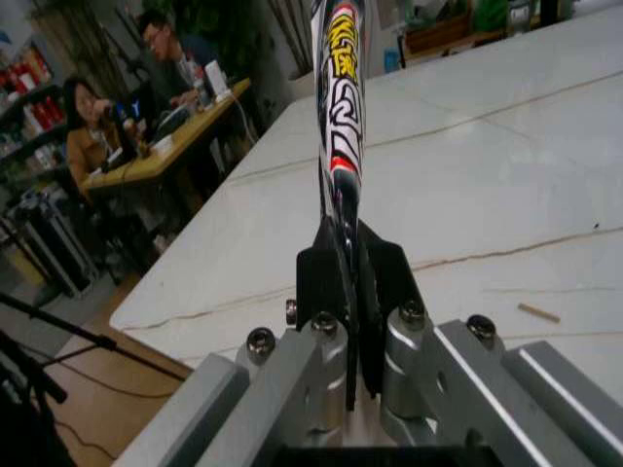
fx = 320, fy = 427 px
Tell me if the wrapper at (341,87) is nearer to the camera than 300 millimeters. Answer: Yep.
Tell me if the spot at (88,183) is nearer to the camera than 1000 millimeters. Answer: Nope.
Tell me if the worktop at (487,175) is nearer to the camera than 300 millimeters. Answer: Nope.
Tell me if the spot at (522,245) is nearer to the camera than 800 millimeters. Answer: Yep.
